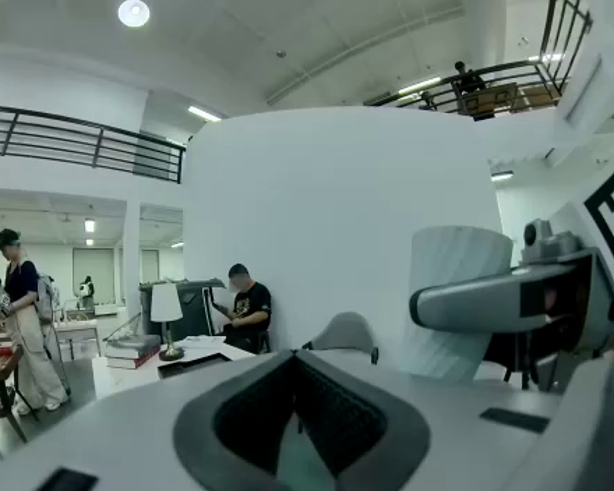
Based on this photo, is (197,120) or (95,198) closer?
(95,198)

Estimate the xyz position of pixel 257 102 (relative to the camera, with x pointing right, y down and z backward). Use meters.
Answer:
(-1.268, -3.853, -4.927)

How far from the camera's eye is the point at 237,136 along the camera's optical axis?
249.2 centimetres

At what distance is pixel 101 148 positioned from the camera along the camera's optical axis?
2269 millimetres

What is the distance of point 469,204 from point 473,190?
0.317 feet

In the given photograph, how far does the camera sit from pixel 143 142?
2.870 metres

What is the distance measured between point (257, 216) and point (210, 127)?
6.801 feet

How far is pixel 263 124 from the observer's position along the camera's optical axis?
224.1 centimetres

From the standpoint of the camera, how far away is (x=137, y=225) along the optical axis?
2614 millimetres

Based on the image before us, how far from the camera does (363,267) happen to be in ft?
5.057

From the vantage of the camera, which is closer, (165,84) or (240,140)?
(240,140)

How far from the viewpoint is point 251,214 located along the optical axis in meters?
2.222

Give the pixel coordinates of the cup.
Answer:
(458,255)

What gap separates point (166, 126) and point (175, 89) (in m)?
1.208

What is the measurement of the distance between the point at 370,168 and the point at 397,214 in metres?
0.415

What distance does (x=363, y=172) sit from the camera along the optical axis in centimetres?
157.7

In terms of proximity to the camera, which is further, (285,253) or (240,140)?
(240,140)

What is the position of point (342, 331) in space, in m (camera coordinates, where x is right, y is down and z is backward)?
(0.276, 0.650, -1.535)
